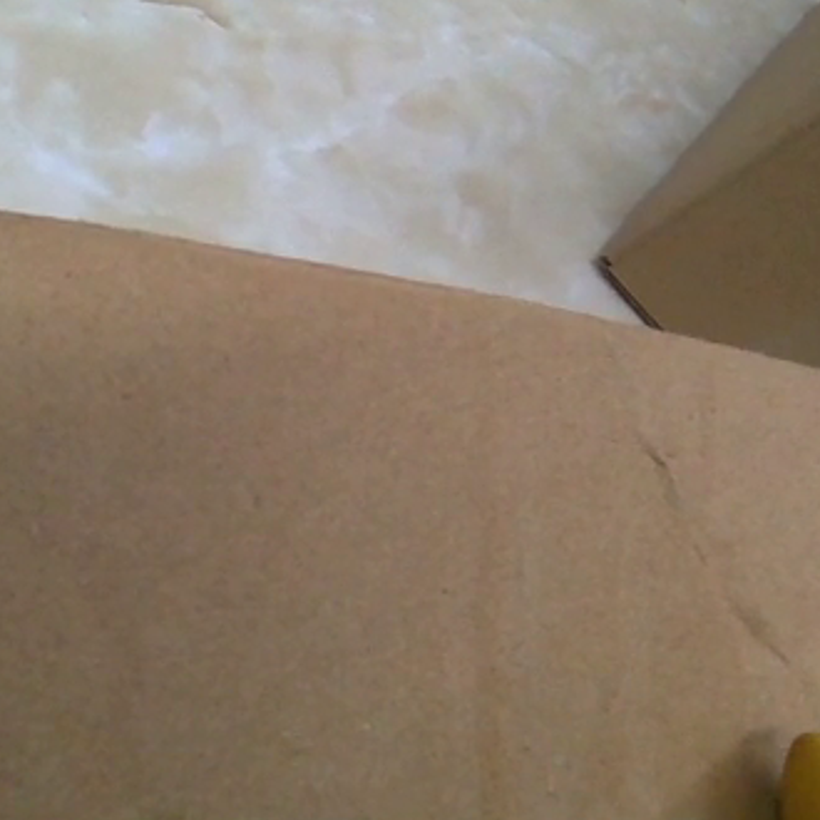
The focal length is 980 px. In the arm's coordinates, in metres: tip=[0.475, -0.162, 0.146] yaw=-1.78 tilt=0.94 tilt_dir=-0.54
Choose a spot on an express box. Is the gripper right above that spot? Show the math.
Express box: pixel (364, 567)
Spot straight below the gripper: (305, 780)
Gap right in the picture ≈ -0.003 m
Gap up in the picture ≈ 0.016 m
Picture right, in the arm's axes = (cos(yaw), sin(yaw)) = (cos(-1.78), sin(-1.78)) = (-0.208, -0.978)
Picture up, in the arm's axes = (-sin(yaw), cos(yaw)) = (0.978, -0.208)
Move = gap right × picture right + gap up × picture up = -0.003 × (-0.208, -0.978) + 0.016 × (0.978, -0.208) = (0.016, 0.000) m
Target = tip + move = (0.475, -0.162) + (0.016, 0.000) = (0.491, -0.162) m
Distance to move = √(0.016² + 0.000²) = 0.016 m
Lined up (within 0.02 m)? 0.016 < 0.02, so yes
